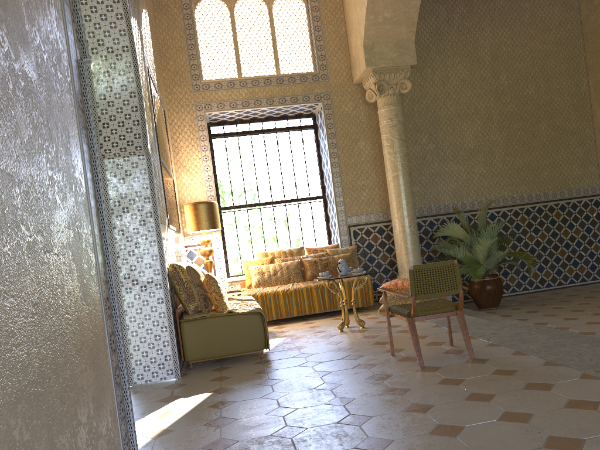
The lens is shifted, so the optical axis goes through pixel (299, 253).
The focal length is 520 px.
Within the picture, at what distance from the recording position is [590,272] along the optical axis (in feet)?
44.6

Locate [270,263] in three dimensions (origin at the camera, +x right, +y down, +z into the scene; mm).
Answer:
(-666, 216, 11909)

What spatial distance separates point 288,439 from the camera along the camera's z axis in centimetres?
438

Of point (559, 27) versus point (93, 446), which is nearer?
point (93, 446)

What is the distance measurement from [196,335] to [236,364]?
722mm

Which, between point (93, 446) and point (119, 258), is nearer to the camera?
point (93, 446)

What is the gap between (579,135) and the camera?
13.6m

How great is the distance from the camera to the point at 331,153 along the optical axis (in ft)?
41.3

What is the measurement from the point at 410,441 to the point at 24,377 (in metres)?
2.93

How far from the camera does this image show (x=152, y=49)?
10063 mm

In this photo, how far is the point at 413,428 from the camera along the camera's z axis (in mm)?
4263

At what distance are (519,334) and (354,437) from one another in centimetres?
395

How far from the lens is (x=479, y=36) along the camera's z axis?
1316cm

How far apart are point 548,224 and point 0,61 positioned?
536 inches

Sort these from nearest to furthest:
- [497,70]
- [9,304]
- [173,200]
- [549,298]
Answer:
[9,304] < [173,200] < [549,298] < [497,70]

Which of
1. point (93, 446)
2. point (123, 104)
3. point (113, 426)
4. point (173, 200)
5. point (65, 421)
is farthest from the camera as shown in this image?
point (173, 200)

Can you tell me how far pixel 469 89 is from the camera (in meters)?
13.1

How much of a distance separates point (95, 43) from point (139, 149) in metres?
1.49

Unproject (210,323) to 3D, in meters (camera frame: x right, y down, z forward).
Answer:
(-1.31, 1.01, 7.57)

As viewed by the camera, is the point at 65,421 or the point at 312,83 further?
the point at 312,83

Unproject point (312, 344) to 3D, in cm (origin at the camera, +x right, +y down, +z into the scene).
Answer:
(20, 146, 840)

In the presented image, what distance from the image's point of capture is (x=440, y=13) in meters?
13.0

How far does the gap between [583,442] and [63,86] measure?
164 inches
